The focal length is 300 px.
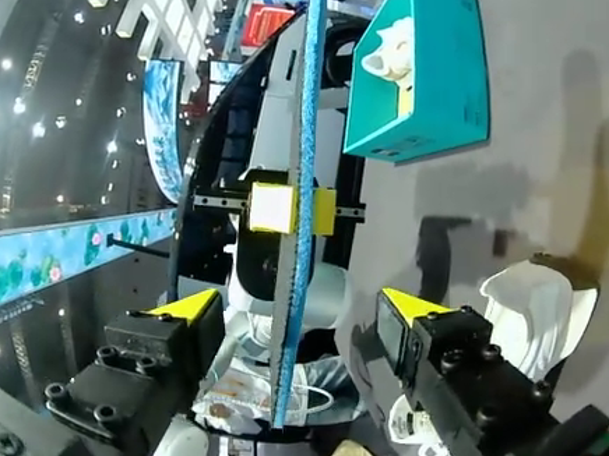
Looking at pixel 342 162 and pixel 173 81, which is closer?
pixel 342 162

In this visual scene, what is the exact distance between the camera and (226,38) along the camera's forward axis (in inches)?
235.72

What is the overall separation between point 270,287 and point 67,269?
271.32 inches

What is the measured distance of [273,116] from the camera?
248.9 cm

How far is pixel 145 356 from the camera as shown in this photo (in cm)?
7.3

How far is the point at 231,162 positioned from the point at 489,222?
2615mm

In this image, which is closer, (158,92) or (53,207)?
(53,207)

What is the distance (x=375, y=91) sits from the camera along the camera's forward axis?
0.692 m

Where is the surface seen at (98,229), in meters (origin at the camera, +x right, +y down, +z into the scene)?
(-4.681, 0.197, 5.607)

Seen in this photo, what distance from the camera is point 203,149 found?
251.6 cm

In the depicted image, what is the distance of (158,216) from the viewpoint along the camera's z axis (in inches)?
273.53

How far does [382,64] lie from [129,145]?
7.137m

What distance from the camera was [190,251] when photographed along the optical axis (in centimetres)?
279.5

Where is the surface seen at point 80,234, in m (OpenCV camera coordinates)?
(-4.827, 0.340, 5.099)

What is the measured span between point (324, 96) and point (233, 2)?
757.4 centimetres

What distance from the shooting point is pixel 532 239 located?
0.277 meters

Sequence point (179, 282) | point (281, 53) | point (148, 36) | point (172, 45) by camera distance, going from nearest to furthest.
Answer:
point (281, 53) → point (179, 282) → point (148, 36) → point (172, 45)
